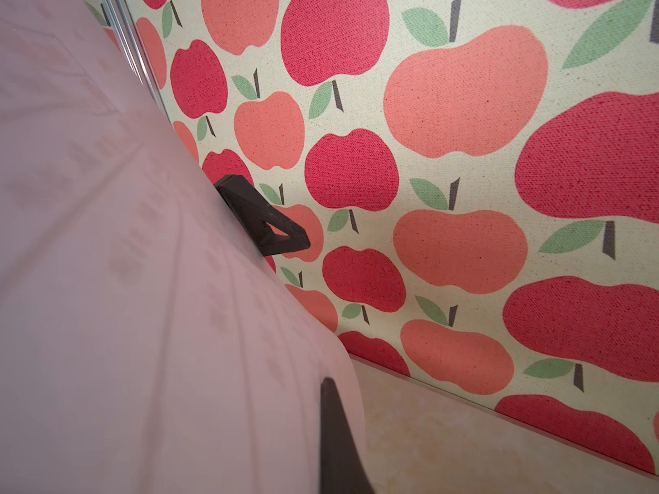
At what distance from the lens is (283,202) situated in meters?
0.609

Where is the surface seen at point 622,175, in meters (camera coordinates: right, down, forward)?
(0.316, -0.072, 0.313)

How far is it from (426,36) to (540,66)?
135 millimetres

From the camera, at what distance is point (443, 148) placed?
1.298 feet

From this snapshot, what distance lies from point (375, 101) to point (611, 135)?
0.903 feet

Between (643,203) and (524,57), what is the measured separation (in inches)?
7.67

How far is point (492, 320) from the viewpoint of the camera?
45.8 cm

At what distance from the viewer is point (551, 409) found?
0.462m

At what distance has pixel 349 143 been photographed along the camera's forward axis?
1.544ft

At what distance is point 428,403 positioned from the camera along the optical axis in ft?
1.732

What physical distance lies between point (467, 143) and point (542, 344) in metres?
0.299

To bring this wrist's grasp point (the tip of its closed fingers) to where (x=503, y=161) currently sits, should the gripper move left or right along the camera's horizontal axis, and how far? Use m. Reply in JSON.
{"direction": "right", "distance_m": 0.227}

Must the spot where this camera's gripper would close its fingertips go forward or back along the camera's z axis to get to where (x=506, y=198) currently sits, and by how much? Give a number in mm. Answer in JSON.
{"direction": "forward", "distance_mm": 283}

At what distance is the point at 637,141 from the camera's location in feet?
0.971

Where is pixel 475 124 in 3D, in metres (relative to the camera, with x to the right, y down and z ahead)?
(0.189, -0.148, 0.364)

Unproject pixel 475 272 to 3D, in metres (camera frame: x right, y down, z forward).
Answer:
(0.224, 0.036, 0.442)

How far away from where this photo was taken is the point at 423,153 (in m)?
0.413

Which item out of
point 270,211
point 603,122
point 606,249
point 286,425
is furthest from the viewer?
point 606,249

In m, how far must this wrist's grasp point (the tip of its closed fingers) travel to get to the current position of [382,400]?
0.514

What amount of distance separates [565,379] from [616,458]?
12.6 cm

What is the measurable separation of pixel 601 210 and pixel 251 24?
1.905 ft

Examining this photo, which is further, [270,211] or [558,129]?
[558,129]

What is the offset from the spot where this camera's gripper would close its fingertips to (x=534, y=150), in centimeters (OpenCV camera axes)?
(25.1, -15.7, 24.7)

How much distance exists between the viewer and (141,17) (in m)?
0.617

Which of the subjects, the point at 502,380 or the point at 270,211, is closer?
the point at 270,211

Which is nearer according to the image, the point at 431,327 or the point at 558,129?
the point at 558,129

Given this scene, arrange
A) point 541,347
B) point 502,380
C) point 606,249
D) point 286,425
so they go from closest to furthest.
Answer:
point 286,425, point 606,249, point 541,347, point 502,380
